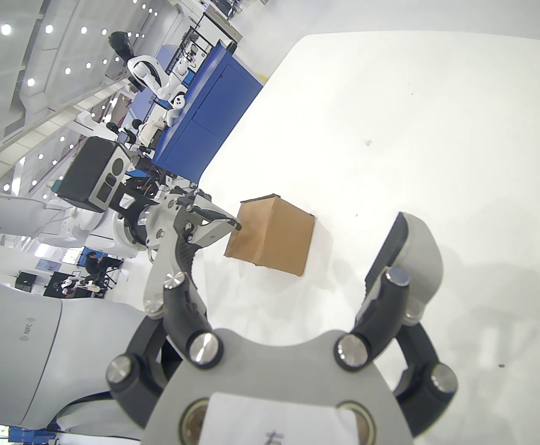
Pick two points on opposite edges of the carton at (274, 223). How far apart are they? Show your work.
True size ≈ 8.2 cm
Opposite edges: (263, 266), (282, 199)
Apparent size = √((282 − 263)² + (266 − 199)²) = 70 px
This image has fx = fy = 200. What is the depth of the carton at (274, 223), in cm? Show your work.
Distance from the camera = focal length × true size ÷ apparent size = 200 × 8.2 ÷ 70 = 23.4 cm
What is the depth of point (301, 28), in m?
2.532
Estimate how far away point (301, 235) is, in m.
0.263
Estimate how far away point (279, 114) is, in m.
0.489
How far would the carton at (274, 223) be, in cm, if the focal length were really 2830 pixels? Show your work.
Distance from the camera = focal length × true size ÷ apparent size = 2830 × 8.2 ÷ 70 = 331.5 cm
